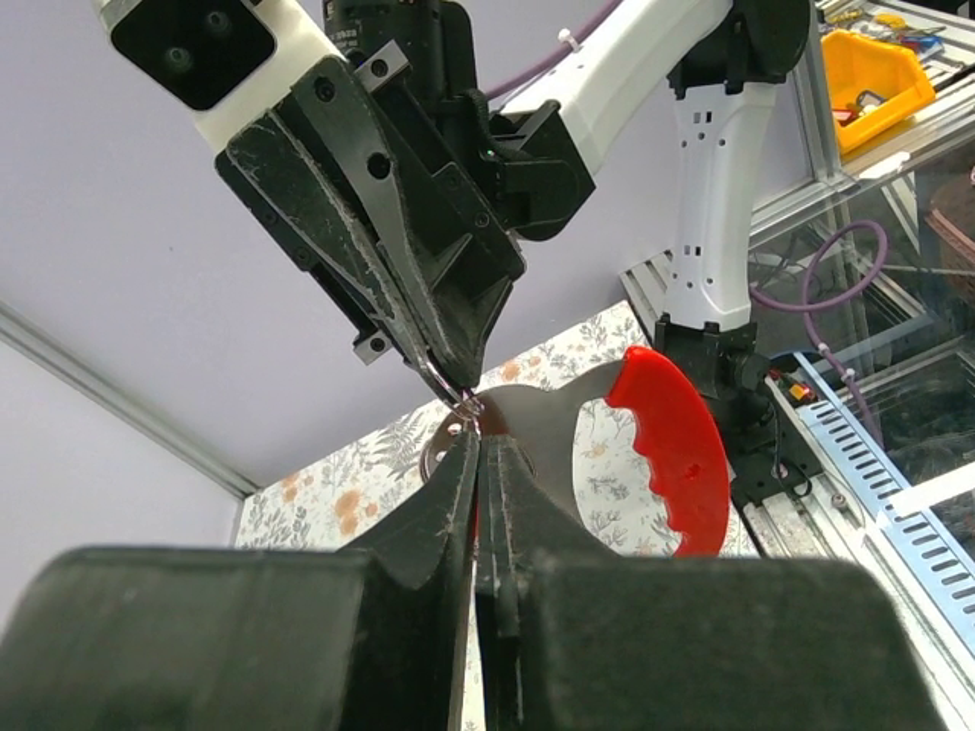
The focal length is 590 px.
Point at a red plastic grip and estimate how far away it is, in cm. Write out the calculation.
Pixel: (678, 437)
Edges: (649, 462), (717, 431)
Size in pixels = √((717 - 649)² + (462 - 431)²) = 75 px
Physical size ≈ 2.4 cm
Distance = focal length · physical size / size in pixels = 590 · 2.4 / 75 = 18.9 cm
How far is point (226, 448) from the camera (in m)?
0.984
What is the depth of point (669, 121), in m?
0.737
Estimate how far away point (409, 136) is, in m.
0.224
